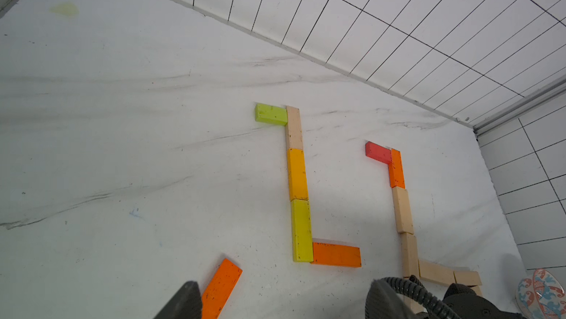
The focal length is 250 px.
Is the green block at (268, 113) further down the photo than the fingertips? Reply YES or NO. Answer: NO.
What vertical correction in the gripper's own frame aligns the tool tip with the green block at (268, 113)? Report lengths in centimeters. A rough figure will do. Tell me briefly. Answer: Shift 6cm down.
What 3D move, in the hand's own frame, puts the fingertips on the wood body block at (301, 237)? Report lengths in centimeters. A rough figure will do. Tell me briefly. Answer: Move 4cm right, 19cm down and 22cm forward.
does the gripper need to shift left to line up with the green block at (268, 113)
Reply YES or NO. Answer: YES.
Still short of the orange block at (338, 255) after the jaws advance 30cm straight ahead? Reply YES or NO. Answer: NO.
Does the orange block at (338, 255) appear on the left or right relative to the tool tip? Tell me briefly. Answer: Right, judging by the image.
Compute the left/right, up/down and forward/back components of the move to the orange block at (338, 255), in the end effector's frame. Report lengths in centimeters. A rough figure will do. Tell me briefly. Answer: It's 9cm right, 23cm down and 22cm forward.
